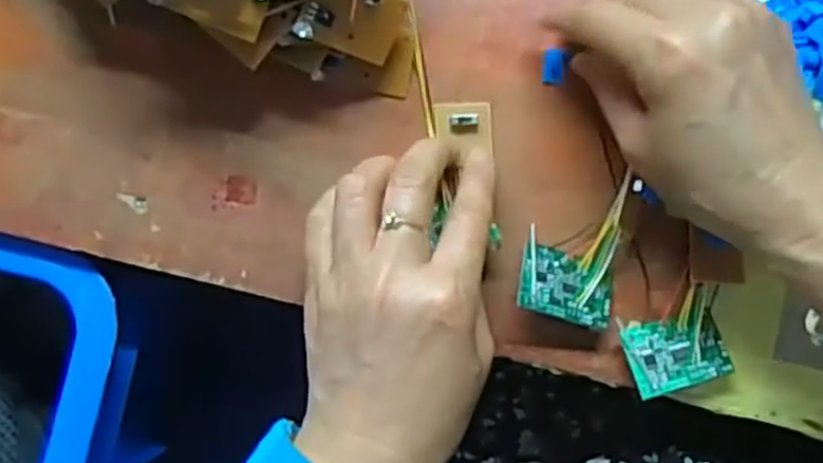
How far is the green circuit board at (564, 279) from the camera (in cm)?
34.9
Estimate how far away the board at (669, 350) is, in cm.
34.9
